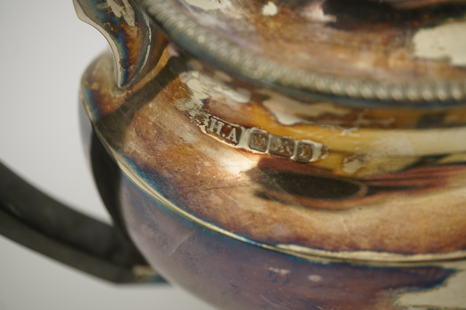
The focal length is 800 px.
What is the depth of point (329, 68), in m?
0.12
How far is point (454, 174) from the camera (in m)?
0.13
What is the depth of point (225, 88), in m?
0.13
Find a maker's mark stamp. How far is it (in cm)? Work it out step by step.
Position in the image: (262, 141)
Opposite edges: (200, 126), (320, 155)
Size in the image = √((320 - 200)² + (155 - 126)²) = 123 px
True size ≈ 2.0 cm
Distance from the camera = focal length × true size / size in the image = 800 × 2.0 / 123 = 13.0 cm
